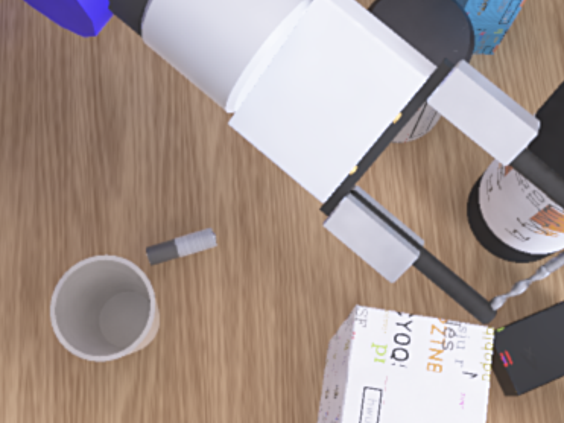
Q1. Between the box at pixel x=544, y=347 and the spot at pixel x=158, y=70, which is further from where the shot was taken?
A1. Probably the spot at pixel x=158, y=70.

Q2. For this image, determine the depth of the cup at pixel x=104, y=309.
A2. The camera is 56.2 cm from the cup at pixel x=104, y=309.

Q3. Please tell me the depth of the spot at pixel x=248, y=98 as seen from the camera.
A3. Roughly 37.6 cm.

